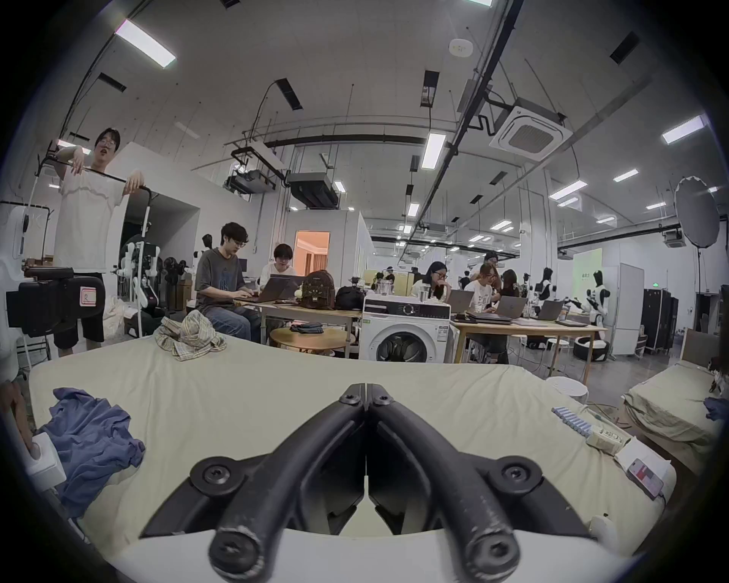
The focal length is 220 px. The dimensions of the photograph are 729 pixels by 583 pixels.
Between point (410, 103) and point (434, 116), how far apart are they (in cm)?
66.6

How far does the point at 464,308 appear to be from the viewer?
5.881ft

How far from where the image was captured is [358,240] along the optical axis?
21.530 ft

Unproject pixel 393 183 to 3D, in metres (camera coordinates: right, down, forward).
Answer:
(1.067, -3.993, 7.261)

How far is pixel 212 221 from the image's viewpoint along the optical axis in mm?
4206

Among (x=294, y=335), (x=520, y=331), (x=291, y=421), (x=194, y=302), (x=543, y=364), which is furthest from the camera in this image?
(x=194, y=302)

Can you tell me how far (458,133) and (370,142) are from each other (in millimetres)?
3392

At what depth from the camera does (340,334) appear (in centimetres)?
199.9

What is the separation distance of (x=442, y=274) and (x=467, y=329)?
0.902 meters

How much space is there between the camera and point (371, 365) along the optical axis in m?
0.968

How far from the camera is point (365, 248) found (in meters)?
7.578

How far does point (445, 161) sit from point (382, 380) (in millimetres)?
4528

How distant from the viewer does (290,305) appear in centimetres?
150.4

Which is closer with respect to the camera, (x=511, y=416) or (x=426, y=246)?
(x=511, y=416)

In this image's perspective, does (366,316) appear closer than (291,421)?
No

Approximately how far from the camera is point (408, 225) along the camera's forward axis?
313.24 inches

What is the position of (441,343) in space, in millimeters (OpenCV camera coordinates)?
(516, 345, 1360)

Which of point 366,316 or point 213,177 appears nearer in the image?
point 366,316

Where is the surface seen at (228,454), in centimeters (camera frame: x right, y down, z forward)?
(-27.8, 33.4, 30.0)

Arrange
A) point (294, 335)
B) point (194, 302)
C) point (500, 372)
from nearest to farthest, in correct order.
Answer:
point (500, 372) → point (294, 335) → point (194, 302)

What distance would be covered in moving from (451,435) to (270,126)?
22.791 ft

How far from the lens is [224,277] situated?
1.589m

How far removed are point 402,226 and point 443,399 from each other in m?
7.932
